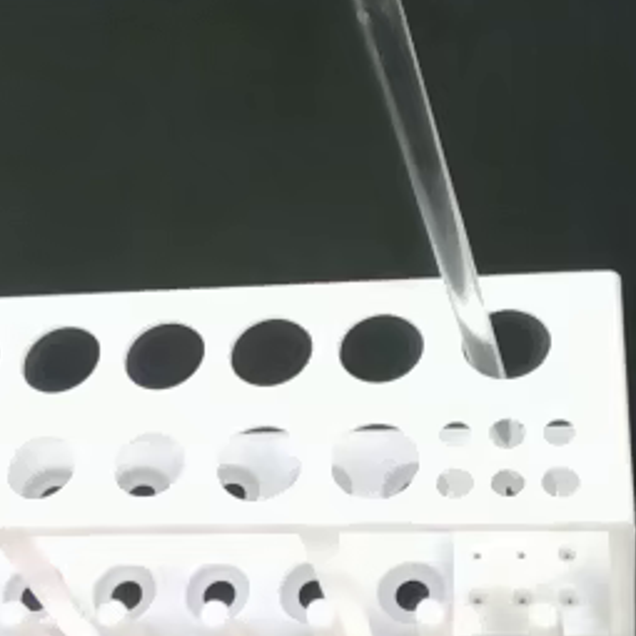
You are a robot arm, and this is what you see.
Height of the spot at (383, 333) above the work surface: 8.3 cm
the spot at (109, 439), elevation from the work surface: 8.9 cm
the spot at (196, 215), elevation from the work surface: 0.0 cm
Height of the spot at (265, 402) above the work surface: 9.0 cm
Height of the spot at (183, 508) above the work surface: 9.0 cm
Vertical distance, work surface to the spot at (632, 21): 0.0 cm
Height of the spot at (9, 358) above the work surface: 9.0 cm
